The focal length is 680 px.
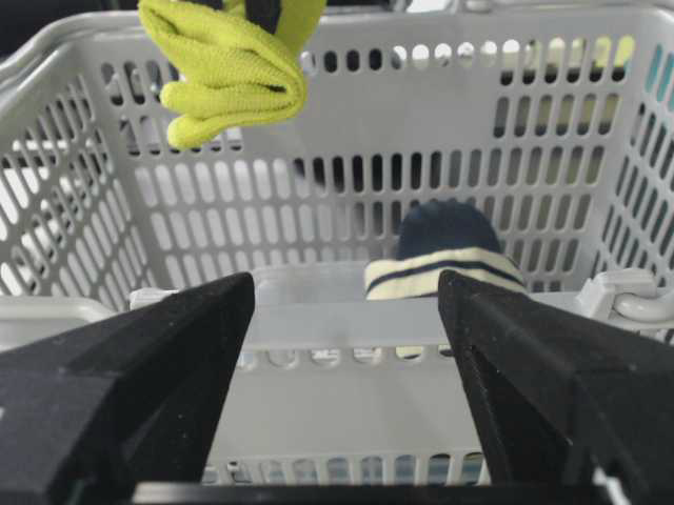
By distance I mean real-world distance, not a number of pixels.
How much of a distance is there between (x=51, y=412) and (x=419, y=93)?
41.0cm

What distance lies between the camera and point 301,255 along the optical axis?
54.5 cm

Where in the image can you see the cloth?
(226, 68)

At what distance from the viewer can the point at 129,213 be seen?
0.50m

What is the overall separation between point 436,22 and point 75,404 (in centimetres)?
39.3

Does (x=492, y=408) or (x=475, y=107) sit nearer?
(x=492, y=408)

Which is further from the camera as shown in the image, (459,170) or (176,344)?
(459,170)

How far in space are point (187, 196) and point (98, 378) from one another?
43.9 centimetres

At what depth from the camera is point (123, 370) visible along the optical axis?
8.8 centimetres

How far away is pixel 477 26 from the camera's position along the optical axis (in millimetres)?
426

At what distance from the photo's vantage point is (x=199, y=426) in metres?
0.12

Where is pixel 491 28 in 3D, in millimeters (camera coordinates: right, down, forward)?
(99, -145, 427)

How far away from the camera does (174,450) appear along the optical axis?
0.381 feet

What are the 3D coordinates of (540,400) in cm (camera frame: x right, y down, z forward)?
(3.0, 2.0, 9.9)

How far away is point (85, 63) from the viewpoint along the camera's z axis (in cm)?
42.9

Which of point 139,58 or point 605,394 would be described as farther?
point 139,58

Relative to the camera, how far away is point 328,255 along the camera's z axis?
1.789ft

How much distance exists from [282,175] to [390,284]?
160 millimetres
